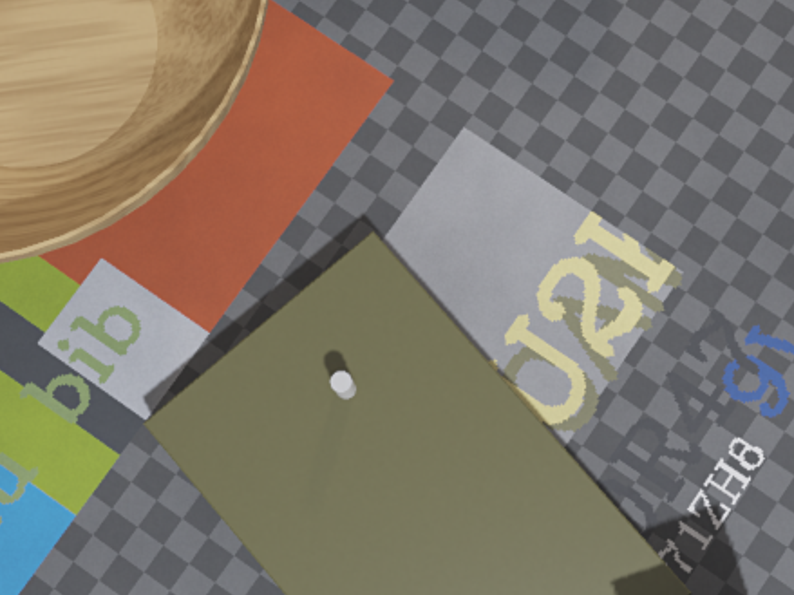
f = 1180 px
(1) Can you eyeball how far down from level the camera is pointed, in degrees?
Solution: 78
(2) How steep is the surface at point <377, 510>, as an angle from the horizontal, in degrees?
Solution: 0
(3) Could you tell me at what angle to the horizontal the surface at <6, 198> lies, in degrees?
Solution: 41
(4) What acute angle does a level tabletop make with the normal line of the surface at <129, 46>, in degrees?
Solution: 90
